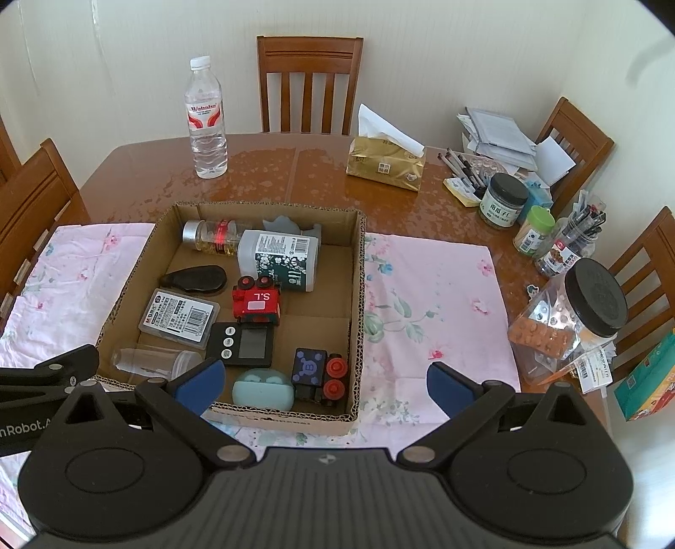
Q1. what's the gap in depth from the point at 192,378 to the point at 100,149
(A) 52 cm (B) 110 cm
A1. (B) 110 cm

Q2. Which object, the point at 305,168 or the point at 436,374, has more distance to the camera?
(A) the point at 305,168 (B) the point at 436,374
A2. (A) the point at 305,168

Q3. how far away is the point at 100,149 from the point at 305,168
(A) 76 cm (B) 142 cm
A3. (B) 142 cm

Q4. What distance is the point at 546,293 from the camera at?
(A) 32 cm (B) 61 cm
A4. (A) 32 cm

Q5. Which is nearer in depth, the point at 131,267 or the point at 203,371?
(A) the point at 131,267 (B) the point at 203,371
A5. (B) the point at 203,371

